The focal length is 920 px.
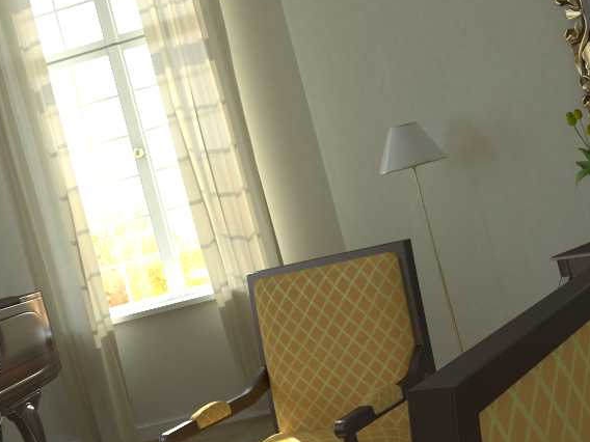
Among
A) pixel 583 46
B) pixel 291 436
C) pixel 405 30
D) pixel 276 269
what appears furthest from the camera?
pixel 405 30

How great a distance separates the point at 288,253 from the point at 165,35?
1.62 m

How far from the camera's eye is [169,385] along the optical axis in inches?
244

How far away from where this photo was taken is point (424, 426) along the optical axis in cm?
83

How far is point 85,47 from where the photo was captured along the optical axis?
21.2 feet

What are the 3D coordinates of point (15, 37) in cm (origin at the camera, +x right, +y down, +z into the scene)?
(-185, -121, 605)

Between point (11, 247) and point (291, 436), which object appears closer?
point (291, 436)

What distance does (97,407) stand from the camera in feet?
20.0

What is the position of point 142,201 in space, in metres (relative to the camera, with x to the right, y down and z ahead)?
(-1.07, -0.14, 6.49)

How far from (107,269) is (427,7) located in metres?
2.97

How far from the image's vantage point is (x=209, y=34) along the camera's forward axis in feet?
19.3

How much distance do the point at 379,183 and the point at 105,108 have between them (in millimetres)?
2128

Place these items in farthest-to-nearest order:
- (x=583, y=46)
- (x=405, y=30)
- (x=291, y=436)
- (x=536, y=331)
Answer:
(x=405, y=30)
(x=583, y=46)
(x=291, y=436)
(x=536, y=331)

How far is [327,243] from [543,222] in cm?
167

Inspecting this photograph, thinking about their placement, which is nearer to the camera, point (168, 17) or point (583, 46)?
point (583, 46)

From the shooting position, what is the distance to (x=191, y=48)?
5868mm

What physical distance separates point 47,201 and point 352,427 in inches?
162

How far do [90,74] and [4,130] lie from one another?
30.2 inches

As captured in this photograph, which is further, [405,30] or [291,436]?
[405,30]

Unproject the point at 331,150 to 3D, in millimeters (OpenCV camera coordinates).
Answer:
(236, -450, 5896)

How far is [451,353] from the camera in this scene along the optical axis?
5.45m

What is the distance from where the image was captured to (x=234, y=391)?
6141 mm

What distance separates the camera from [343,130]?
577 centimetres
